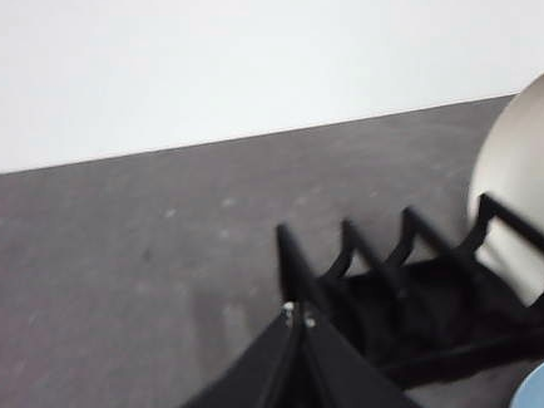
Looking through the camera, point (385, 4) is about 77.5 centimetres away.
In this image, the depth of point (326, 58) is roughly 79.3 centimetres.
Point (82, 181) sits 71.6 centimetres from the camera.
